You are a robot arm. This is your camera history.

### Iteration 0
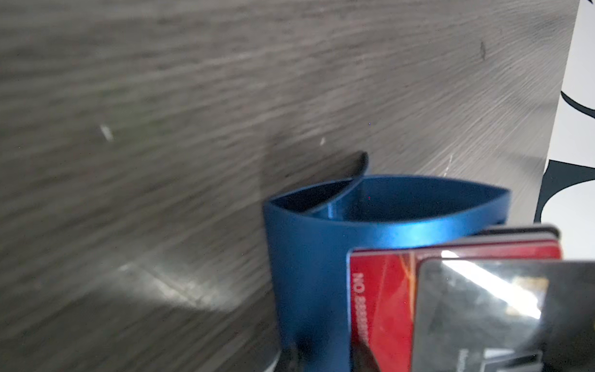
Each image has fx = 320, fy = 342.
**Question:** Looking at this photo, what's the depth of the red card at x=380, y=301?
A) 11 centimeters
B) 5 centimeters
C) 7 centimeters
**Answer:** C

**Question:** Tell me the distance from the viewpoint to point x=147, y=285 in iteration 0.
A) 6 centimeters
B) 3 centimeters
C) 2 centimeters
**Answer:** A

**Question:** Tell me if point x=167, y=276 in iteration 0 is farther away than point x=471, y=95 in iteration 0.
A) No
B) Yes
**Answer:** A


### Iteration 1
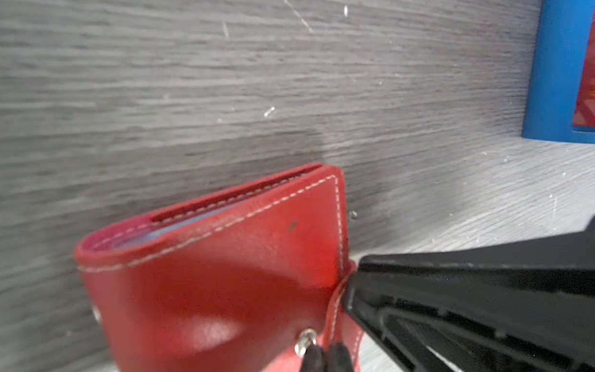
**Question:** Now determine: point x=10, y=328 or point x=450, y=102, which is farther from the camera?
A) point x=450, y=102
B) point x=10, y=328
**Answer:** A

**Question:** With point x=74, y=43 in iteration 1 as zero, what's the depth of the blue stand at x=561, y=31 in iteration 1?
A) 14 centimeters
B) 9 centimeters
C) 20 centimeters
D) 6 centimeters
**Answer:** B

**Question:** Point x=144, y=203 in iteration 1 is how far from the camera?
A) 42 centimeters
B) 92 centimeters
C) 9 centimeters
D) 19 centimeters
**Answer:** C

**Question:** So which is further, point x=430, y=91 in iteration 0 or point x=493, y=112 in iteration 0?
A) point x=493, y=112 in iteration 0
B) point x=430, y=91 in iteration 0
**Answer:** A

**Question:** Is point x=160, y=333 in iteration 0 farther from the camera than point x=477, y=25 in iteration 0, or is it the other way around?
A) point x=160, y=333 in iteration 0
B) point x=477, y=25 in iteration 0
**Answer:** B

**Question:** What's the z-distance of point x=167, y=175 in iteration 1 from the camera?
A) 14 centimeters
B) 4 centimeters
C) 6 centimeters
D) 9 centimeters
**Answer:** D

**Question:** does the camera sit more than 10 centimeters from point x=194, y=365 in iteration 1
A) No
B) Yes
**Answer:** A

